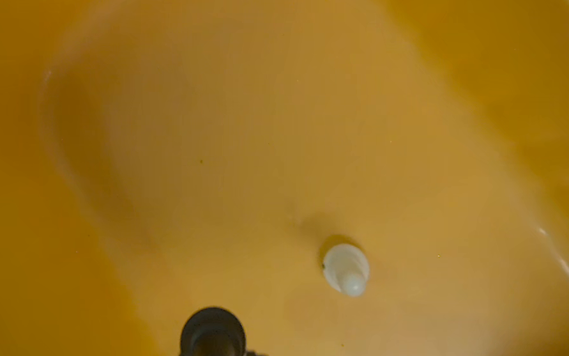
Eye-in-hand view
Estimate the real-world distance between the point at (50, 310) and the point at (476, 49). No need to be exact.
I'd say 15 centimeters.
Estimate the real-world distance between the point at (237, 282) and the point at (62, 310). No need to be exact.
I'd say 6 centimeters.
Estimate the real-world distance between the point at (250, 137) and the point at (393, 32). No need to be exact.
I'd say 6 centimeters.
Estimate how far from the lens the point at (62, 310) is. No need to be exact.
The depth is 13 centimeters.
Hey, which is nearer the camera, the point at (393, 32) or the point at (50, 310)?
It looks like the point at (50, 310) is nearer.
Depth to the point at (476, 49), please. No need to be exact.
It's about 14 centimeters away.
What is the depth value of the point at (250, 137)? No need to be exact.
Roughly 16 centimeters.
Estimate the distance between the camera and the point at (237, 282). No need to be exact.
Close to 17 centimeters.
